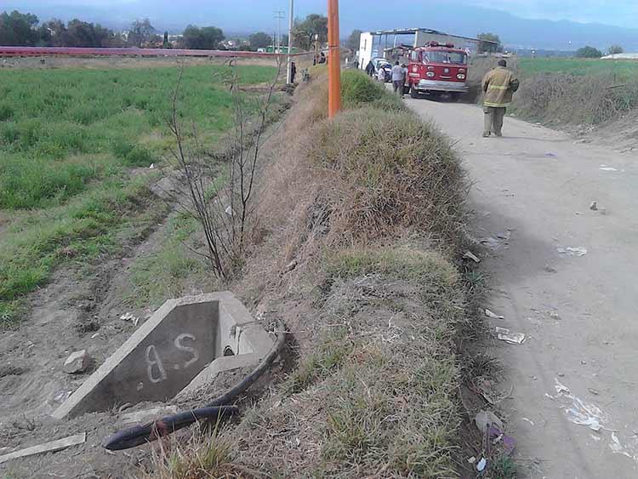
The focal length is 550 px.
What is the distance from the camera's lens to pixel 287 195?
262 inches

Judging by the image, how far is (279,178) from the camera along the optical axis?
7.12 meters

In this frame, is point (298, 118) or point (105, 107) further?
point (105, 107)

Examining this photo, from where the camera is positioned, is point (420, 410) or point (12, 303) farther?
point (12, 303)

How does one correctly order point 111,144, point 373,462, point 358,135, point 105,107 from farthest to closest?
1. point 105,107
2. point 111,144
3. point 358,135
4. point 373,462

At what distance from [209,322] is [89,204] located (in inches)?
203

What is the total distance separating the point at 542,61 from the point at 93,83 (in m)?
22.3

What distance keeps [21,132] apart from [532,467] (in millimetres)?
14117

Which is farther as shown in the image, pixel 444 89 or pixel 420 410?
pixel 444 89

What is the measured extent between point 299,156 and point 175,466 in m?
4.94

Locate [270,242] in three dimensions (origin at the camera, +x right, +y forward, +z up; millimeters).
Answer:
(-546, 6172, -38)

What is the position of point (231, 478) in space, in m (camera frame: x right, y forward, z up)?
(-0.41, 2.62, -1.13)

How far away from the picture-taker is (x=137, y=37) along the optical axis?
28.9 m

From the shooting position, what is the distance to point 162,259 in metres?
7.46

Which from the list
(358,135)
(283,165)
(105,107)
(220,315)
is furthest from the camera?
(105,107)

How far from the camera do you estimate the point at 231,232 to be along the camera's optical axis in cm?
661

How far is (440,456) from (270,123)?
50.2 ft

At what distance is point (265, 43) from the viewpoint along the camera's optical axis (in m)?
49.4

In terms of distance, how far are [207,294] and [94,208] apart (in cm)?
492

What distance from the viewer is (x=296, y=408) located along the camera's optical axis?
3.18m

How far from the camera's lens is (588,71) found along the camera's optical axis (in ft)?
62.3

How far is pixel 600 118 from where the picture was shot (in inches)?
579

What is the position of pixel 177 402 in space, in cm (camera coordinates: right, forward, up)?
(-88, 345, -102)
